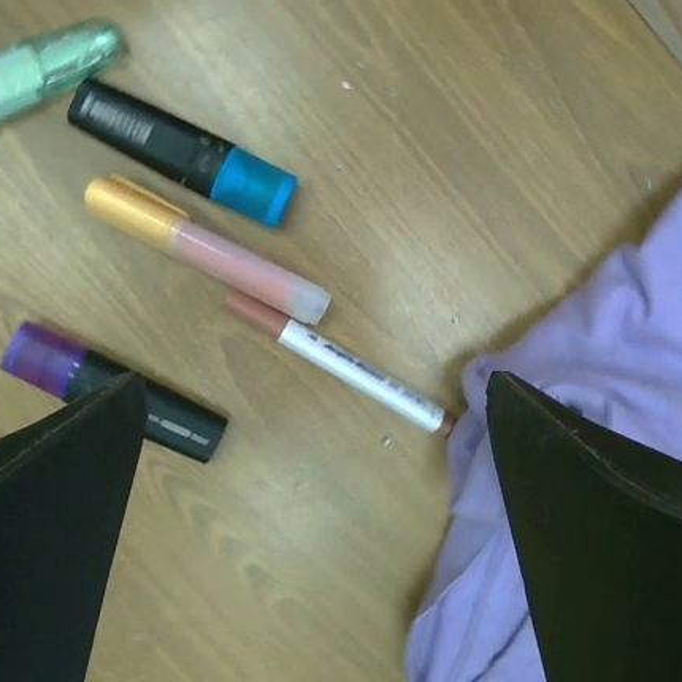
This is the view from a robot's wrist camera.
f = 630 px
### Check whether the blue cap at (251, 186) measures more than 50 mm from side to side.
Nope.

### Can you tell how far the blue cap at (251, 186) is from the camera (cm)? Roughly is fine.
Roughly 28 cm.

